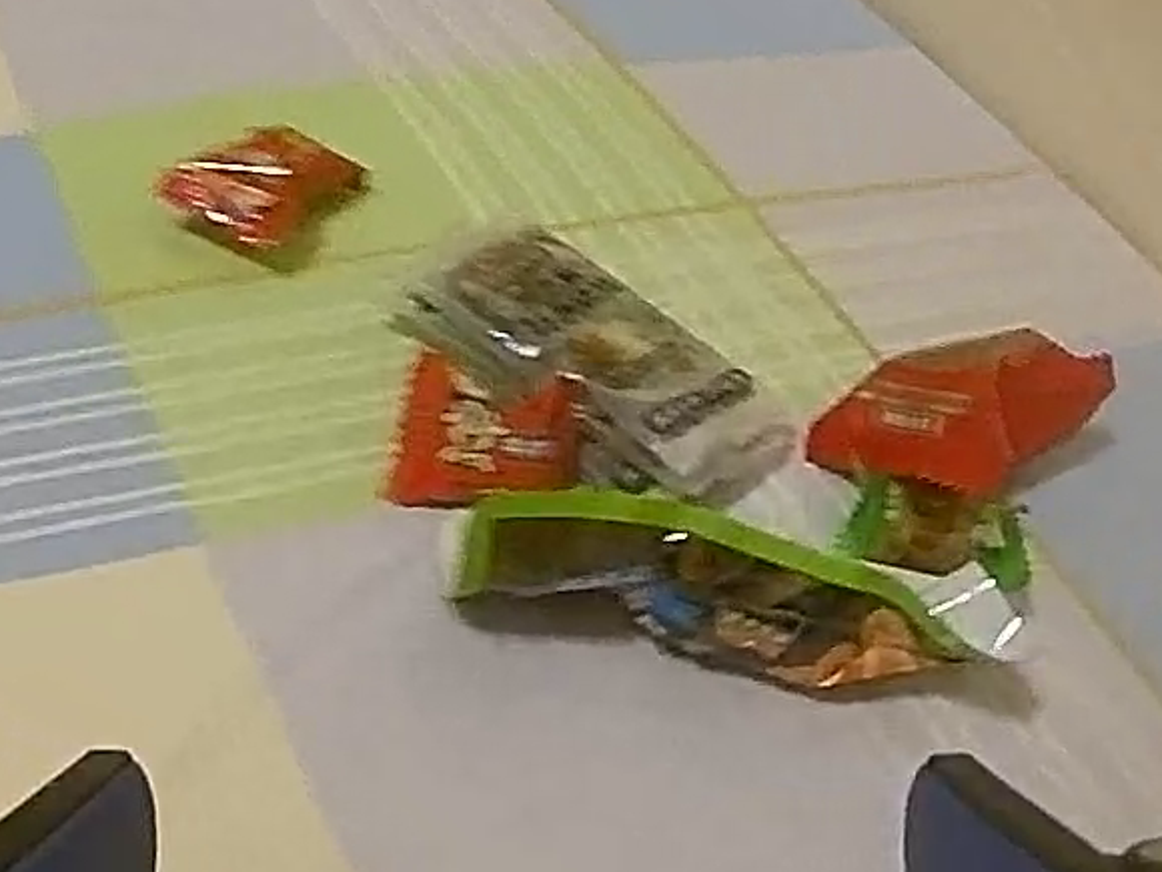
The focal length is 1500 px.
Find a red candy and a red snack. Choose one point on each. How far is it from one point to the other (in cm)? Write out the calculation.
Red candy: at (467, 442), depth: about 30.0 cm
Red snack: at (956, 415), depth: about 31.2 cm
Difference across the image: about 10.4 cm
Depth difference = 31.2 - 30.0 = 1.2 cm
Distance = sqrt(difference across the image^2 + depth difference^2) = sqrt(10.4^2 + 1.2^2) = 10.5 cm
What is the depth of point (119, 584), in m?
0.280
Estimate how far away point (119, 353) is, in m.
0.324
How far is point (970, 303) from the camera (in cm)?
39.4
